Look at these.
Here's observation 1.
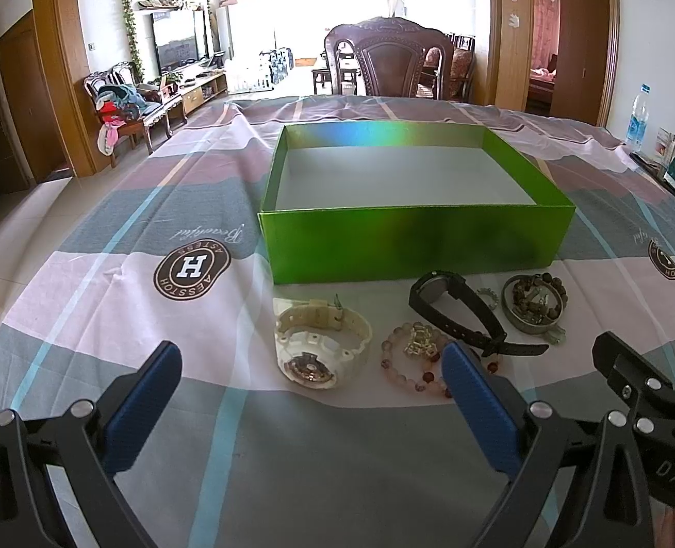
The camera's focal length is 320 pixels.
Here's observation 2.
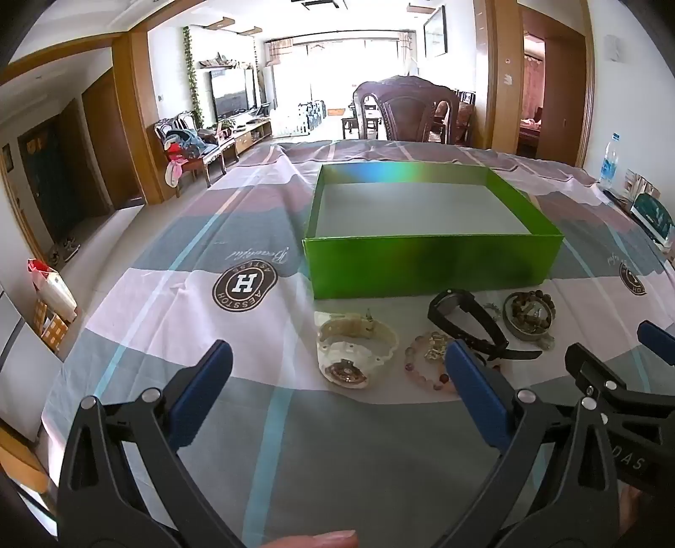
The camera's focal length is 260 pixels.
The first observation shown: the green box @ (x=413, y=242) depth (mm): 241
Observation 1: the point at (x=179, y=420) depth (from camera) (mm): 177
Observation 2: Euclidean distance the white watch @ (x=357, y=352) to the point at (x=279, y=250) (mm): 197
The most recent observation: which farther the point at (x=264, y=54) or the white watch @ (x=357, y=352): point at (x=264, y=54)
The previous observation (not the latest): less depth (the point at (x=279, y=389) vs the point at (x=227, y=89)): point at (x=279, y=389)
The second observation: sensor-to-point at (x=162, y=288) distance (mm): 287
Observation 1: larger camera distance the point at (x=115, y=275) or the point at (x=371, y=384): point at (x=115, y=275)
